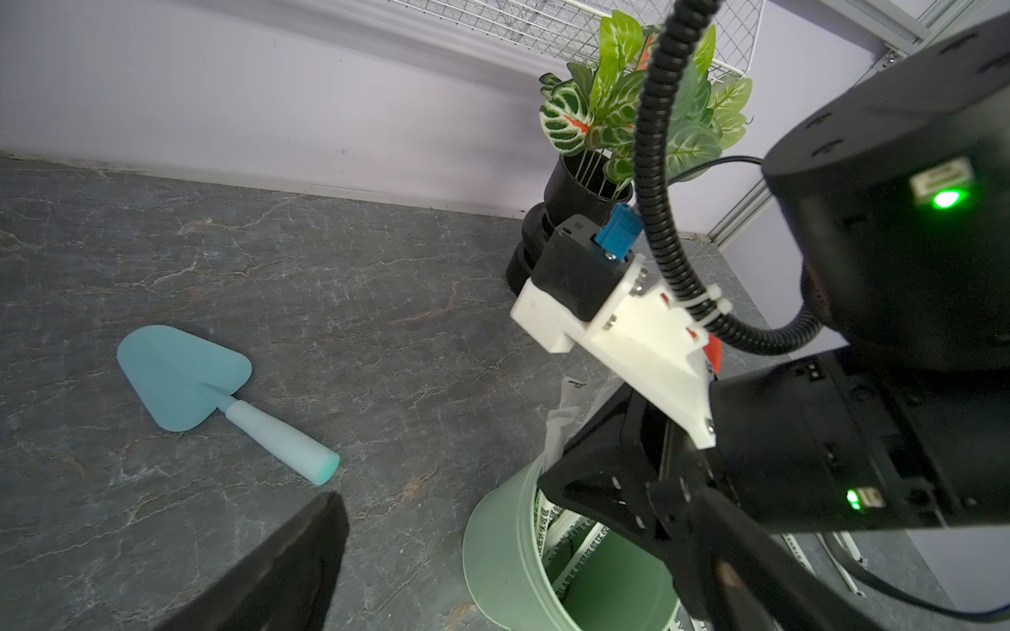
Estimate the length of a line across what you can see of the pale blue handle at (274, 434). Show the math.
True span: about 10.6 cm
Endpoints: (229, 404), (333, 474)
Span in the image = sqrt((333 - 229)^2 + (474 - 404)^2) = 125 px
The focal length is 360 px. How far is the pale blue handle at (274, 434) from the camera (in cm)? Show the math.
Distance from the camera = focal length * true span / span in the image = 360 * 10.6 / 125 = 30.5 cm
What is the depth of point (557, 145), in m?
0.305
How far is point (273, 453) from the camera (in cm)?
28.9
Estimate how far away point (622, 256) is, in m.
0.138
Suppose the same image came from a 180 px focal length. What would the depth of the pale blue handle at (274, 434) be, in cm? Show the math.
Distance from the camera = focal length * true span / span in the image = 180 * 10.6 / 125 = 15.3 cm
